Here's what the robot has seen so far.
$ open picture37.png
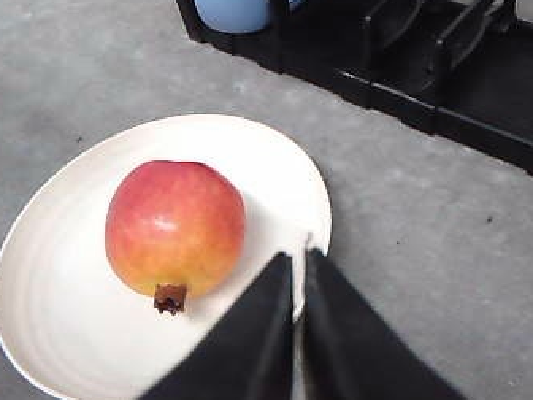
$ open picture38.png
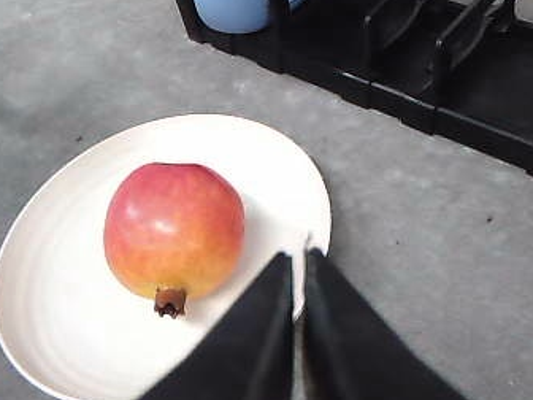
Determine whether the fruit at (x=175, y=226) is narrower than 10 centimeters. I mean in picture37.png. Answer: Yep
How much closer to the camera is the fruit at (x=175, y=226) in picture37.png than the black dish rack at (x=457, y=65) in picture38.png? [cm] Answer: 10.6 centimeters
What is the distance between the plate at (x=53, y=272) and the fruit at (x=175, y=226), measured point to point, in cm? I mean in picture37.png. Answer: Roughly 10.5 centimeters
